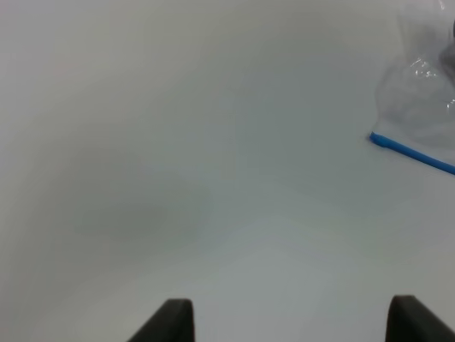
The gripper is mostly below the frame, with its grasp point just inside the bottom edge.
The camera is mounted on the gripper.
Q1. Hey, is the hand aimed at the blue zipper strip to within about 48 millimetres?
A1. nope

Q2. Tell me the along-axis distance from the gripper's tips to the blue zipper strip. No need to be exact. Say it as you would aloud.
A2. three hundred fifty-four millimetres

